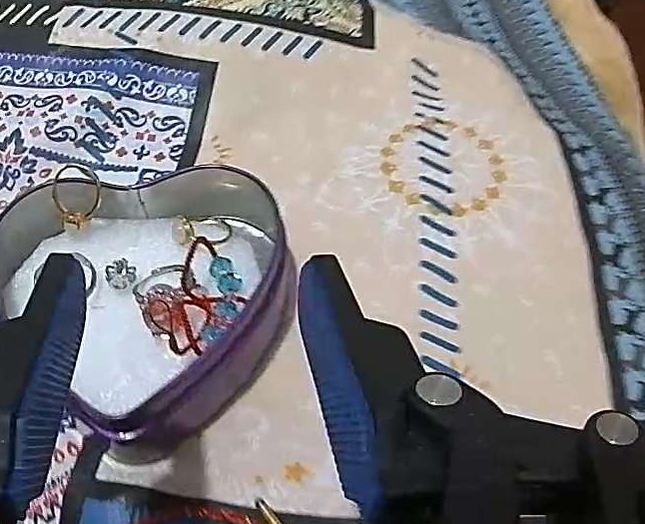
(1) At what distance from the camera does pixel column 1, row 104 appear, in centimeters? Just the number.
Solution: 24.9
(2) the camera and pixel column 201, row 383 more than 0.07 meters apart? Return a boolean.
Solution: True
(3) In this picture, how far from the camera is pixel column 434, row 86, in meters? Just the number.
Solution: 0.286
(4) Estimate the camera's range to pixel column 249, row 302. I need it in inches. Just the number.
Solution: 7.0
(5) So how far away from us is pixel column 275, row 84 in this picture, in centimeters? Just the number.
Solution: 27.2
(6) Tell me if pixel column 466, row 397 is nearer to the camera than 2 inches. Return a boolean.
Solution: False
